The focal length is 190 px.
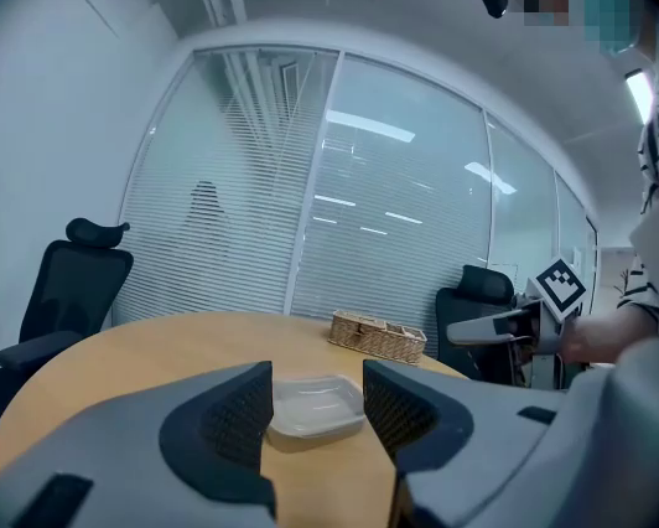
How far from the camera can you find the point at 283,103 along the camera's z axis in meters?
0.860

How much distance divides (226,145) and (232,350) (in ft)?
3.266

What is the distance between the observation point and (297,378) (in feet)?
1.005

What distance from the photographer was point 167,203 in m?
0.794

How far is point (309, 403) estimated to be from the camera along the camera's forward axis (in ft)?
0.828

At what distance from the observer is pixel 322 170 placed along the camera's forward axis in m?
0.881

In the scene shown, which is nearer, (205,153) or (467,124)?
(205,153)

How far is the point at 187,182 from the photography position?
2.646ft

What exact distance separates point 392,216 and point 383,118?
0.602 m

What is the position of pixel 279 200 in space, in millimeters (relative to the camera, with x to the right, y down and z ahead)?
(-238, -307, 854)

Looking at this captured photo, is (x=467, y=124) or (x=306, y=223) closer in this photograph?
(x=306, y=223)

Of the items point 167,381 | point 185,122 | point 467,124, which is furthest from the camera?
point 467,124

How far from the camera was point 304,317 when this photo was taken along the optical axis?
0.852 meters

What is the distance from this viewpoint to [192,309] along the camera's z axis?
80.0 centimetres

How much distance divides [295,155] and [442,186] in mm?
836

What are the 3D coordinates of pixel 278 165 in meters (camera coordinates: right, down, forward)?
(-0.252, -0.493, 0.855)

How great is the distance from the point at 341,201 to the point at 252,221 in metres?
0.440

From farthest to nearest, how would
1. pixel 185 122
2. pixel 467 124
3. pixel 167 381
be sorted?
pixel 467 124 → pixel 185 122 → pixel 167 381

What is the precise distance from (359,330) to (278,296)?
0.434 m

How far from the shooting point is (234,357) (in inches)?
15.43

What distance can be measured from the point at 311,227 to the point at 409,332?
2.036 feet

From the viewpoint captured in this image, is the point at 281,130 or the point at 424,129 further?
the point at 424,129

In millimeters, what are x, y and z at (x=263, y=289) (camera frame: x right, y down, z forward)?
(-310, 119, 841)
